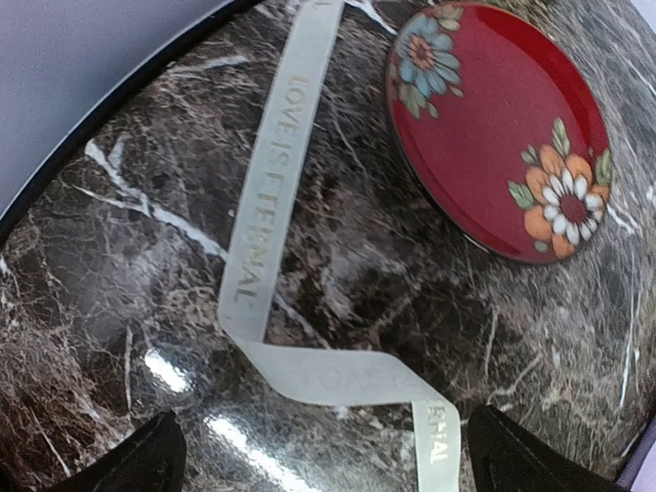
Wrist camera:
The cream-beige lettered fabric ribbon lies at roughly 154 mm from the camera.
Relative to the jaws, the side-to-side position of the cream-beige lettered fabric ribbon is 3 mm left.
